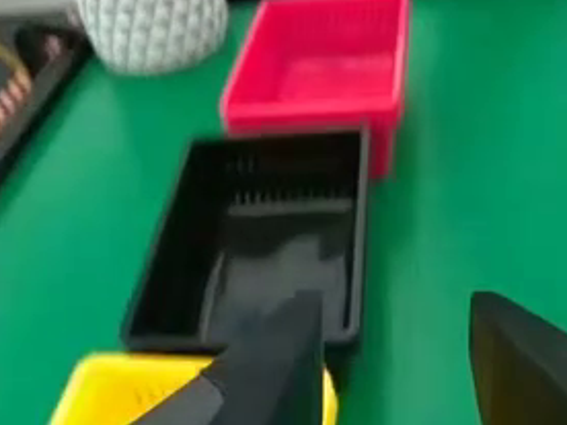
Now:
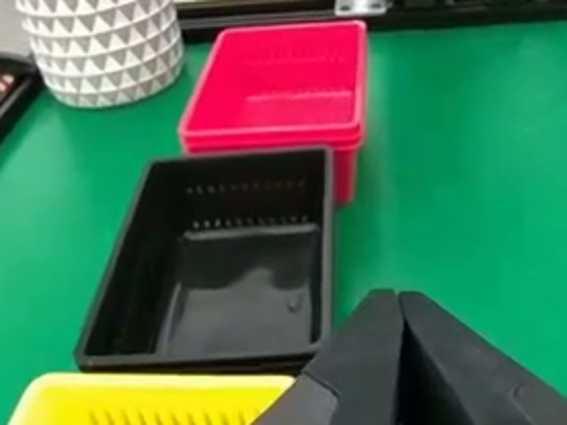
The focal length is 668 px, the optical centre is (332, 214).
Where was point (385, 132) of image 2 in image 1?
[427, 97]
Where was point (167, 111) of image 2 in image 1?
[211, 78]
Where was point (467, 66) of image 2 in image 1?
[516, 28]
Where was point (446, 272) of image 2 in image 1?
[484, 250]
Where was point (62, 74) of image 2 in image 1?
[110, 42]
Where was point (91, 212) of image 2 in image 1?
[139, 182]
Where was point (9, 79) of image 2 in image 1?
[59, 46]
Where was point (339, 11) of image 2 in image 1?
out of view
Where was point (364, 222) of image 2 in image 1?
[404, 196]
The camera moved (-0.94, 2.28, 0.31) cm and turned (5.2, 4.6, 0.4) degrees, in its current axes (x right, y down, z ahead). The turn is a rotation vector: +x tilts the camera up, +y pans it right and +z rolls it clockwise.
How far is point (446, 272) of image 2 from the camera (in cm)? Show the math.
Same point in image 1: (484, 250)
Lens distortion: small
Without the rotation = (484, 250) rotated by (-5.2, -4.6, -0.4) degrees = (430, 309)
Shift in y = 309 - 272 = 37 px
Pixels from centre = 309 - 214 = 95 px
Depth = (focal length * move down - pixels from centre * move ahead) / shift = (668 * 2.28 - 95 * 0.31) / 37 = (1523.04 - 29.45) / 37 = 1493.59 / 37 = 40.4 cm
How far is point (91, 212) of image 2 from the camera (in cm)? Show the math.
Same point in image 1: (139, 182)
Lens distortion: small
Without the rotation = (139, 182) rotated by (-5.2, -4.6, -0.4) degrees = (79, 244)
Shift in y = 244 - 212 = 32 px
Pixels from centre = 244 - 214 = 30 px
Depth = (focal length * move down - pixels from centre * move ahead) / shift = (668 * 2.28 - 30 * 0.31) / 32 = (1523.04 - 9.3) / 32 = 1513.74 / 32 = 47.3 cm
